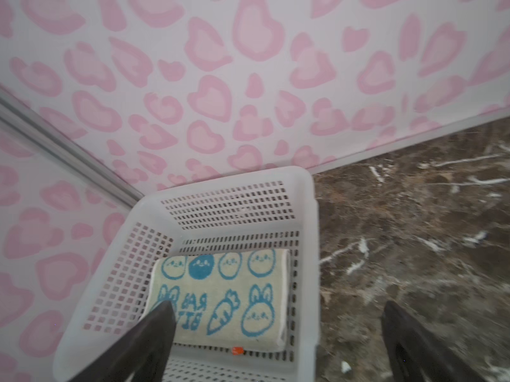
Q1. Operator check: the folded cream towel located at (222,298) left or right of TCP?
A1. Left, no doubt.

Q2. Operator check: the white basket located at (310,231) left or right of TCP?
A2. Right, no doubt.

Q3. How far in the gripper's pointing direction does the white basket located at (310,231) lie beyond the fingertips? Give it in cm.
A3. 13.8 centimetres along the approach axis.

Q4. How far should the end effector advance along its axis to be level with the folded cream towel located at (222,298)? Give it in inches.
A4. I'd say 6.6 inches.

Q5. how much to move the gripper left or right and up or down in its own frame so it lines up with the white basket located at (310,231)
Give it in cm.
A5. You'd move 4.2 centimetres right and 6.2 centimetres down.

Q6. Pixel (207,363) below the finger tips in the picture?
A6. Yes.

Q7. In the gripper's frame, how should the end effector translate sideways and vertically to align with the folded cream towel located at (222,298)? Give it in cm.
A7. Move 8.0 centimetres left and 20.2 centimetres down.

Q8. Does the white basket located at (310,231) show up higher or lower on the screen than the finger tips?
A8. In the picture, the white basket located at (310,231) appears higher than the finger tips.

